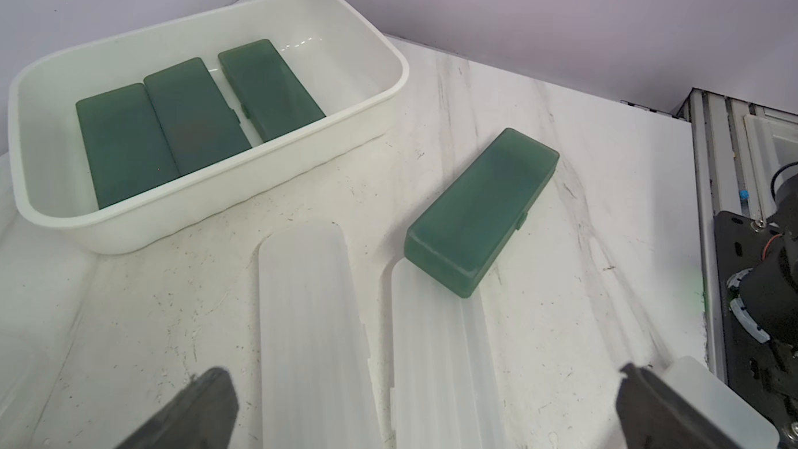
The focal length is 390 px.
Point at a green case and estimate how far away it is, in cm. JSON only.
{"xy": [463, 229], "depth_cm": 33.4}
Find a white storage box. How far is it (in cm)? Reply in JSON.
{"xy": [347, 65], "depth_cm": 52.9}
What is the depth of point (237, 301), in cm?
32.9
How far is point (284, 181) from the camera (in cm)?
40.9
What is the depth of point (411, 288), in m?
0.335
